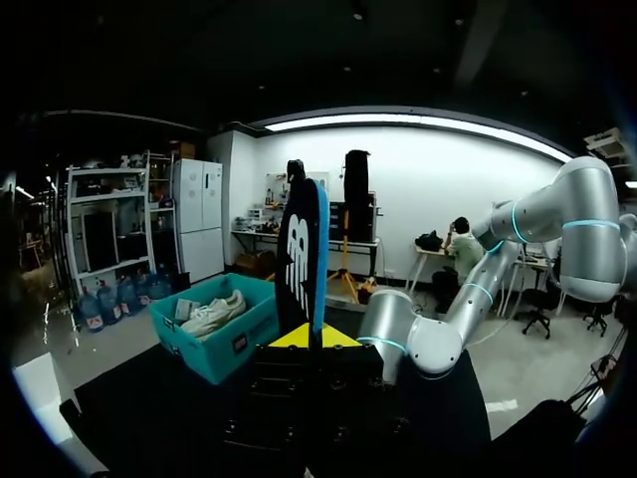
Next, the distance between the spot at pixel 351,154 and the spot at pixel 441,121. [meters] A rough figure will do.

1.5 meters

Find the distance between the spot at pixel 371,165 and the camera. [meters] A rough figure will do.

2.9 meters

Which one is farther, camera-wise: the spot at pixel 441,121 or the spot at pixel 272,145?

The spot at pixel 272,145

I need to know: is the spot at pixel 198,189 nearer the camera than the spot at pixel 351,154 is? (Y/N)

N

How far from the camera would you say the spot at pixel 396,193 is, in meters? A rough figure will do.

2.8 meters

